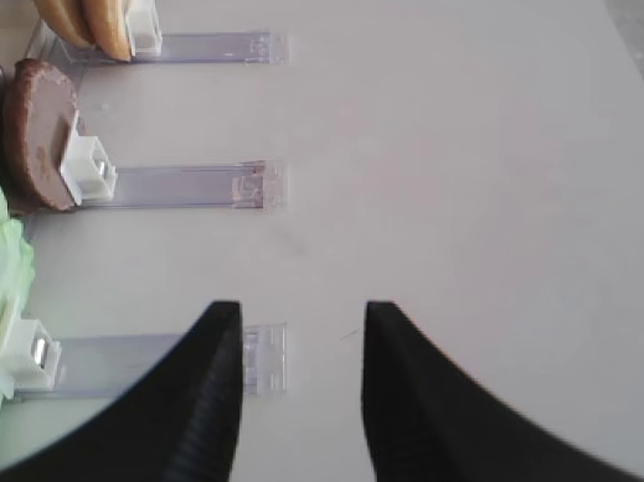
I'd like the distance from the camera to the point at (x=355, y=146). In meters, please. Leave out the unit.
0.407
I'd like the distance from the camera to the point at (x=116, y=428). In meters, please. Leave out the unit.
0.073
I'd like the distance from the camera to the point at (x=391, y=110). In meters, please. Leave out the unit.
0.430
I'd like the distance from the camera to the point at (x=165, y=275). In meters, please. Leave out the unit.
0.340
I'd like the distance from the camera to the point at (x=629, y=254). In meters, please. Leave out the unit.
0.367
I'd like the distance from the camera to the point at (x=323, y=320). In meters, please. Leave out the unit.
0.328
